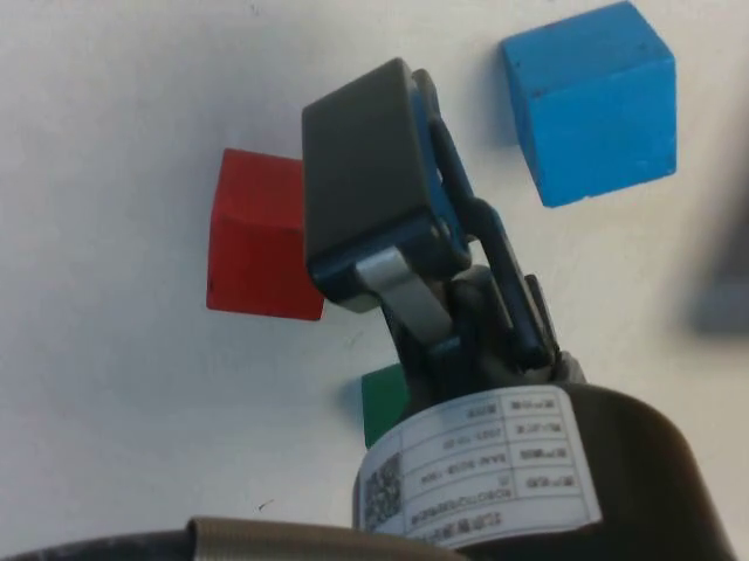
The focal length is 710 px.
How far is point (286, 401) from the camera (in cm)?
42.2
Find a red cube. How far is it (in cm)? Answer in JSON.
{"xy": [260, 248], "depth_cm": 28.1}
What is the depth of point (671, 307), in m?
0.385
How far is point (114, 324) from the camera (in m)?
0.372
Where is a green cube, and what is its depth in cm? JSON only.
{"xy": [383, 401], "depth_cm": 39.1}
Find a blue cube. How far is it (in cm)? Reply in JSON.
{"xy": [591, 102], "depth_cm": 24.5}
